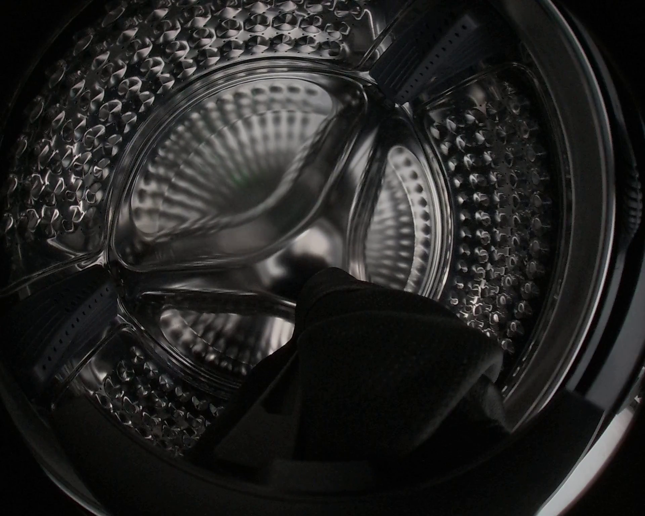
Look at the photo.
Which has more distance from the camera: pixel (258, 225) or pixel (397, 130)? Pixel (397, 130).
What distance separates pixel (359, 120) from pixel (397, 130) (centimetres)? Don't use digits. Eight centimetres.
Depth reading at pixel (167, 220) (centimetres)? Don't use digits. Fifteen centimetres.
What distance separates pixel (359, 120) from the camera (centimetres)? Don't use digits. Seventeen centimetres.
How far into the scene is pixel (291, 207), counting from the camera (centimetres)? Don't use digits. Sixteen centimetres.
